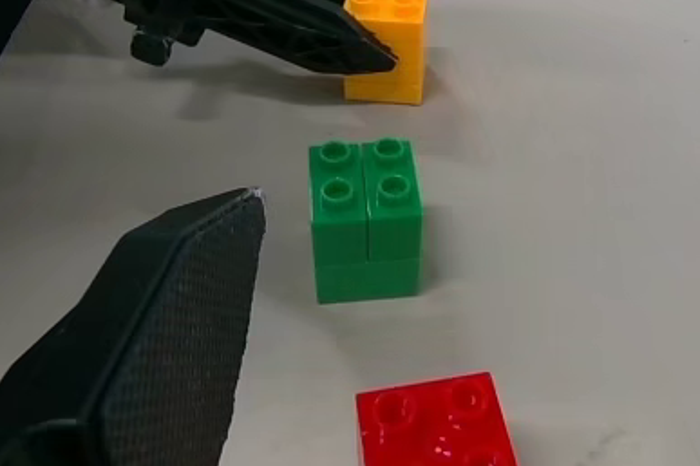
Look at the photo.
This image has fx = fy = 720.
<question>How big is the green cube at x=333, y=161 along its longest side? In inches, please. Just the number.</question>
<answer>1.4</answer>
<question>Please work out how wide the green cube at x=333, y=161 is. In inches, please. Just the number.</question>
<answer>0.6</answer>
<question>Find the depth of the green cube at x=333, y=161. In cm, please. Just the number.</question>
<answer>20.0</answer>
